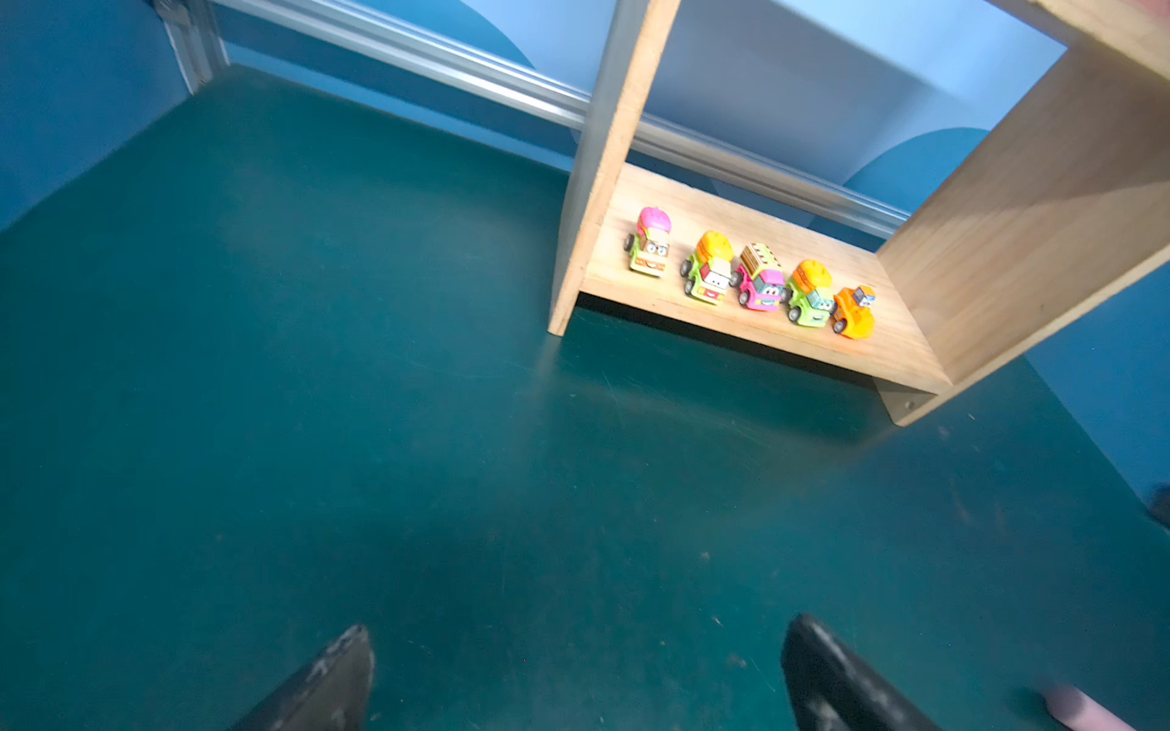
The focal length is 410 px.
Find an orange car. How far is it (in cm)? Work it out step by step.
Position in the image: (850, 313)
Endpoints: (853, 289), (853, 338)
Size in the image = 338 - 289 = 49 px
Real size ≈ 4.3 cm
Distance = focal length * real size / size in the image = 410 * 4.3 / 49 = 36.0 cm
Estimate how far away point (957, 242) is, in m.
0.410
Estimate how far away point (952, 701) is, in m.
0.280
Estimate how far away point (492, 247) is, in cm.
39.4
